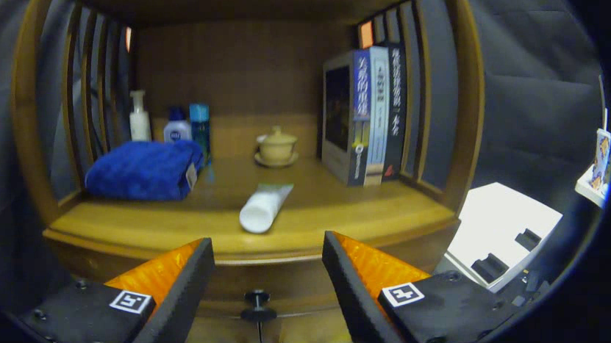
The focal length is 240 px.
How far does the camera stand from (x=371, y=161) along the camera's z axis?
0.386 meters

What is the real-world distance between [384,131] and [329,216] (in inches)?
7.20

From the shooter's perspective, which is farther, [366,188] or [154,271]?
[366,188]

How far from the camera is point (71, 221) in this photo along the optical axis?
19.6 centimetres

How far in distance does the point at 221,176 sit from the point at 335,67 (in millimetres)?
312

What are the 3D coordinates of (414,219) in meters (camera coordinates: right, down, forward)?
(0.143, 0.074, 0.287)

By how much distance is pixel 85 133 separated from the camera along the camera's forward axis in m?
0.259

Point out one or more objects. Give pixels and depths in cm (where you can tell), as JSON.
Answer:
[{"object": "small dark knob", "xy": [256, 297], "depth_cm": 23.2}, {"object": "white tube", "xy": [264, 206], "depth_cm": 24.5}, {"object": "white box", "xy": [497, 223]}, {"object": "lidded tea cup", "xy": [277, 147], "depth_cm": 46.3}, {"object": "folded blue towel", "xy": [145, 170], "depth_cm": 28.7}]

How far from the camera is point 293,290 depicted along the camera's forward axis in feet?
0.787

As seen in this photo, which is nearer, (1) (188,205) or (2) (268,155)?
(1) (188,205)

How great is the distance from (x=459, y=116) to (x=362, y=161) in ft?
0.575

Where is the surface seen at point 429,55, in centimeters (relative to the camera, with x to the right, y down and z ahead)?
(20.4, -19.6, 30.0)

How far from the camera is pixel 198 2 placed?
0.304 metres

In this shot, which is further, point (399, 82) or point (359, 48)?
point (359, 48)

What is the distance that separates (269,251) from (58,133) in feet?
1.162

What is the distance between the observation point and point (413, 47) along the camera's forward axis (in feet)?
1.079

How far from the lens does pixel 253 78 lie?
0.495 meters

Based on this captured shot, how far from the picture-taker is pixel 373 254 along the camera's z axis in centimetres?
12.3
